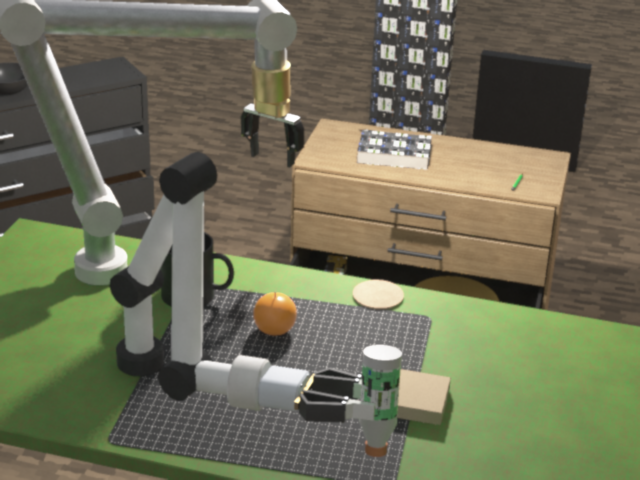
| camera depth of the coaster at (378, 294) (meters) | 2.18 |
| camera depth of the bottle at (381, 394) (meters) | 1.71 |
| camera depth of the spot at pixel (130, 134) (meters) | 3.52 |
